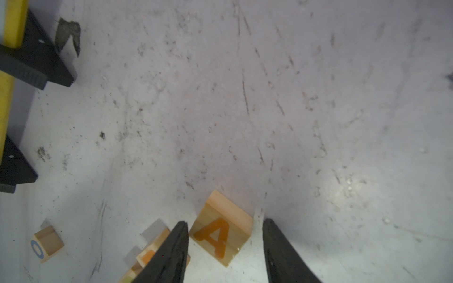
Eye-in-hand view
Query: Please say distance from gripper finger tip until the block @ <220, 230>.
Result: 0.4 cm
